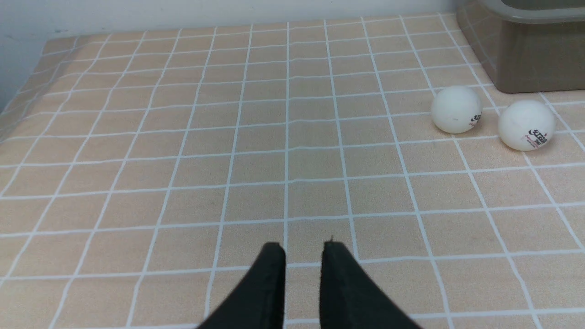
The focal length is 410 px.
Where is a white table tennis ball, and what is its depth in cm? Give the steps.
Location: (455, 108)
Edges: (451, 86), (461, 132)
Span in pixels = √((461 − 451)² + (132 − 86)²) = 47 px
Physical span ≈ 3.9 cm
Distance = focal length × physical span / span in pixels = 410 × 3.9 / 47 = 34.0 cm
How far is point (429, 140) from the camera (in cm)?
35.5
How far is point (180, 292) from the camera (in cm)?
26.6
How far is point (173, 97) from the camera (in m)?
0.436
